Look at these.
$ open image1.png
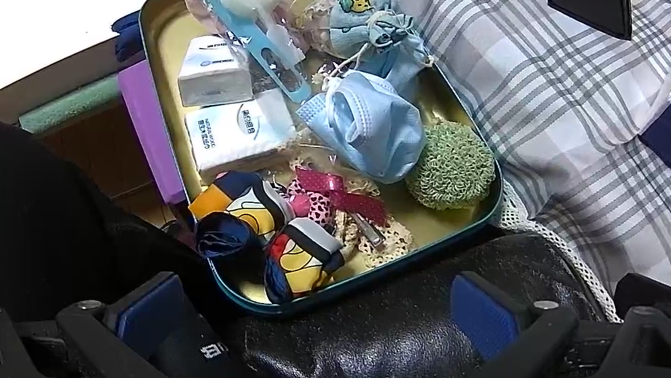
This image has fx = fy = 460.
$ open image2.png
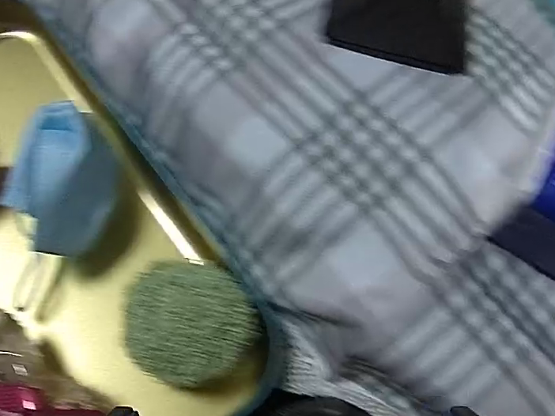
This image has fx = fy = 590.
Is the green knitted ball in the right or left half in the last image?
left
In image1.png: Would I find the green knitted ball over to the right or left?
right
